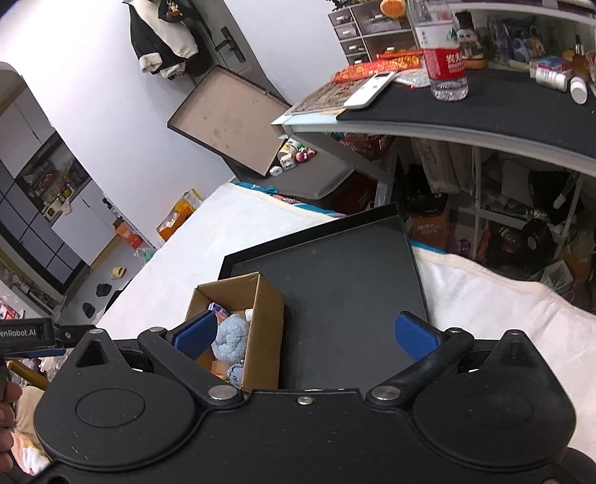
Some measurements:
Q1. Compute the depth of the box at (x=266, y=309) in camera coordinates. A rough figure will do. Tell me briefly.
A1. The range from the camera to the box at (x=266, y=309) is 17 inches.

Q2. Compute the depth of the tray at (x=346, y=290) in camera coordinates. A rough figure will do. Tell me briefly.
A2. The range from the camera to the tray at (x=346, y=290) is 18 inches.

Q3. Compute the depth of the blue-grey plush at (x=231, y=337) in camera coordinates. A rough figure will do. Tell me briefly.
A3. The range from the camera to the blue-grey plush at (x=231, y=337) is 16 inches.

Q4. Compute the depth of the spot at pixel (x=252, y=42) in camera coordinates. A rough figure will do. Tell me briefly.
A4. The range from the camera to the spot at pixel (x=252, y=42) is 37 inches.

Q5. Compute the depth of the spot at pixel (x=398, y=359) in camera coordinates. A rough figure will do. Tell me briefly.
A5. The range from the camera to the spot at pixel (x=398, y=359) is 14 inches.

